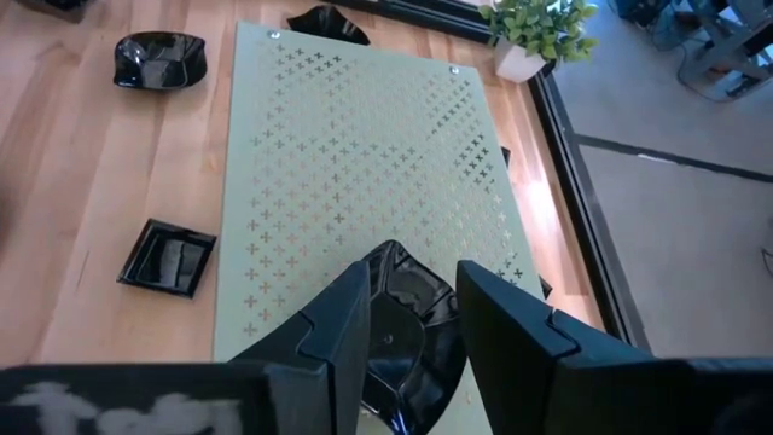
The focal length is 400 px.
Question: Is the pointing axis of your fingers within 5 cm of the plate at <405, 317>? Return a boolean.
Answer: False

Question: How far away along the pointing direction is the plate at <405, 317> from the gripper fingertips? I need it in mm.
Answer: 99

